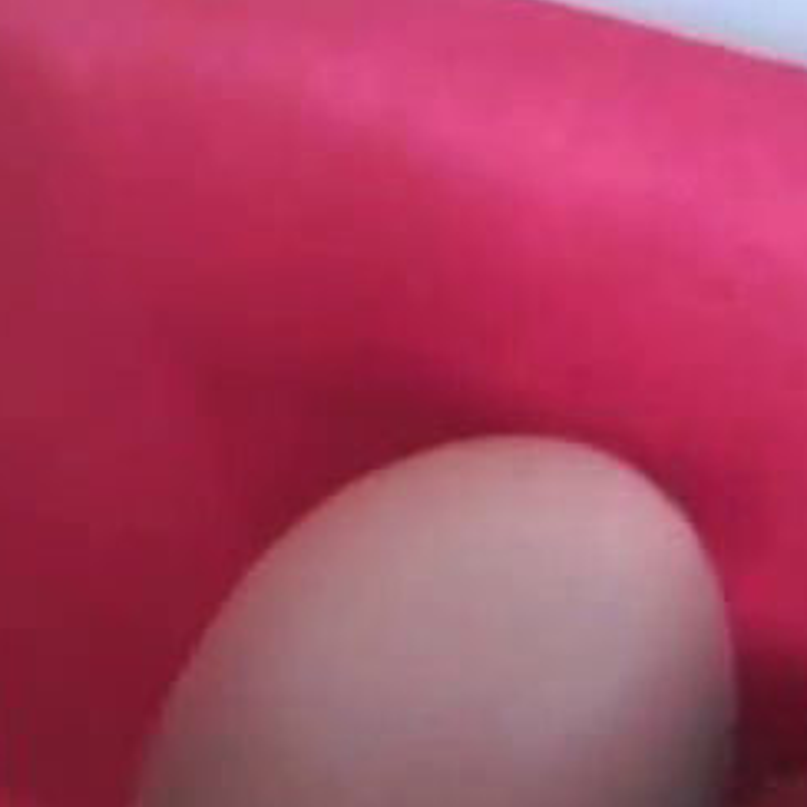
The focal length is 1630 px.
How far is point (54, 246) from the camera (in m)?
0.14
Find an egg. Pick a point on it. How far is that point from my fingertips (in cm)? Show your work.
Where the fingertips would meet: at (420, 704), depth ≈ 12.0 cm
Egg: at (434, 759), depth ≈ 10.5 cm
Ahead = object depth - fingertip depth = 10.5 - 12.0 = -1.5 cm
Right of the fingertips ≈ 0.1 cm
Down from the fingertips ≈ -0.1 cm
Distance = sqrt(ahead^2 + right^2 + down^2) = sqrt((-1.5)^2 + 0.1^2 + (-0.1)^2) = 1.5 cm
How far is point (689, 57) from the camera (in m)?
0.13
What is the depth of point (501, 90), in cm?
12.9
